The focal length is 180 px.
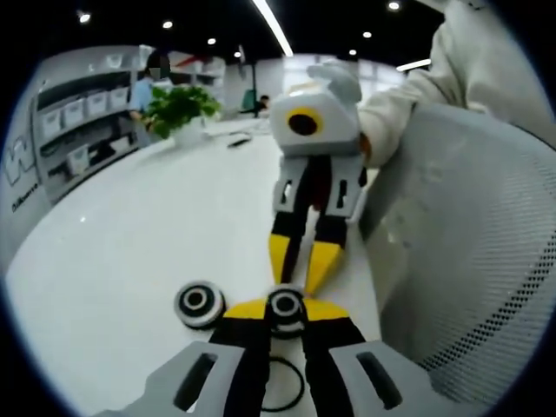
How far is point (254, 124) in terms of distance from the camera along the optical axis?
3.726 ft

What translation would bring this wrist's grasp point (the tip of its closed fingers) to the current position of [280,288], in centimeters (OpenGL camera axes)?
(-0.6, 0.2, -1.6)

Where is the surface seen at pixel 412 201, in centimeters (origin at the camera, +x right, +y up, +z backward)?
(15.0, 1.5, -17.7)

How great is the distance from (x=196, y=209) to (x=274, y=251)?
6.76 inches

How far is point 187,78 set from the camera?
2.436m

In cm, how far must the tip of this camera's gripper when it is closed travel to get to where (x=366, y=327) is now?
7.0

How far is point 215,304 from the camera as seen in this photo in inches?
4.72

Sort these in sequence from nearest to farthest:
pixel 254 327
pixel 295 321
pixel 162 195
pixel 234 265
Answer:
pixel 254 327
pixel 295 321
pixel 234 265
pixel 162 195

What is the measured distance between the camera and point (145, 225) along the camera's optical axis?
0.231m

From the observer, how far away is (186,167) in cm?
45.1

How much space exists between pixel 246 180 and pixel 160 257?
220 millimetres

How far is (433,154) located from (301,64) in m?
5.134

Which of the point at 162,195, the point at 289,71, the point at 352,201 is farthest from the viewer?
the point at 289,71

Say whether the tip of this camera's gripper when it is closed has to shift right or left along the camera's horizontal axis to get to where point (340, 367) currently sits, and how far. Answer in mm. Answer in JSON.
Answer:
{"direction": "right", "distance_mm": 16}

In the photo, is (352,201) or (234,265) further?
(234,265)

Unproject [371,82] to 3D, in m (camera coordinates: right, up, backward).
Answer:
(2.320, 3.426, -3.548)

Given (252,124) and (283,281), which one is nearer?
(283,281)

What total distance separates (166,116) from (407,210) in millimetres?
823

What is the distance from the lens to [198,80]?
2.743 meters

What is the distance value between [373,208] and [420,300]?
0.490 feet

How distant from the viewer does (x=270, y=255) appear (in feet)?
0.512

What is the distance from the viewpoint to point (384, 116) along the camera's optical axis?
199 mm

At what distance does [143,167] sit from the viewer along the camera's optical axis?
52.5cm

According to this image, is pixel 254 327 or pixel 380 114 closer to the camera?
pixel 254 327

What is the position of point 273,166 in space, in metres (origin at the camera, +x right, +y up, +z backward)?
(-0.022, 0.108, -0.413)

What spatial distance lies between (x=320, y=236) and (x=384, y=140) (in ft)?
0.521

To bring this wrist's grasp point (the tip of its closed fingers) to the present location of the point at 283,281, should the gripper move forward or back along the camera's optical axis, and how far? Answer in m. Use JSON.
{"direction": "forward", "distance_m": 0.035}
